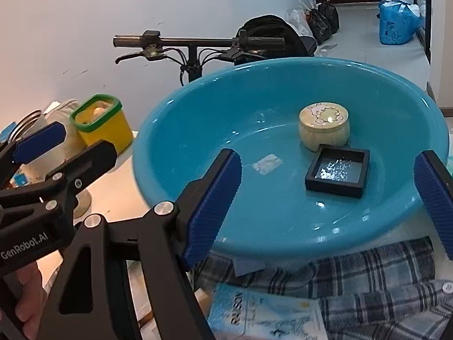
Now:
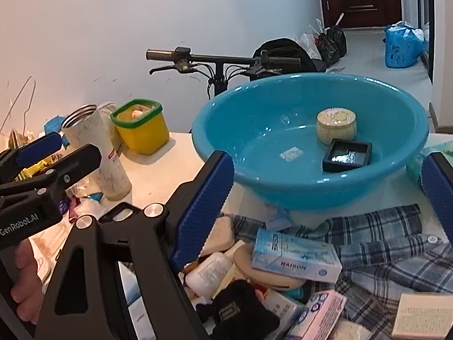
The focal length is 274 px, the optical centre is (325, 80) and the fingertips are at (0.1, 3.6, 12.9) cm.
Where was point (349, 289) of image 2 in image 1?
out of view
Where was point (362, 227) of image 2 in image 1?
[358, 270]
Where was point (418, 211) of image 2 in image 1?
[430, 247]
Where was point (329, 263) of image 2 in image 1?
[311, 339]
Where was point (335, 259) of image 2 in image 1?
[319, 329]
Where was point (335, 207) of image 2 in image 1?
[322, 245]
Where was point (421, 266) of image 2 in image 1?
[433, 324]
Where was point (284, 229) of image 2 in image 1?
[255, 273]
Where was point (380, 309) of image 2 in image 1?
out of view
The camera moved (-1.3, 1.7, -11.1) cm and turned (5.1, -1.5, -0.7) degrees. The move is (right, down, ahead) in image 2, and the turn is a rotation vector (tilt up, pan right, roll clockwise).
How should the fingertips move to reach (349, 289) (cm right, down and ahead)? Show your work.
Match in image 1: out of view, so can't triangulate
Estimated depth ≈ 22.6 cm
Right of the camera ≈ 2.5 cm
Down from the camera ≈ 22.1 cm
Offset = (right, down, depth) − fingertips = (2.5, 22.1, 22.6) − (0.1, 3.6, 12.9) = (2.4, 18.5, 9.7) cm
Between the fingers? no
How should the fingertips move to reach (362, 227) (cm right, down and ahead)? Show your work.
Match in image 1: (358, 270)
Lens distortion: too large to triangulate
Estimated depth ≈ 31.0 cm
Right of the camera ≈ 4.7 cm
Down from the camera ≈ 18.6 cm
Offset = (right, down, depth) − fingertips = (4.7, 18.6, 31.0) − (0.1, 3.6, 12.9) = (4.6, 15.0, 18.1) cm
Between the fingers? no
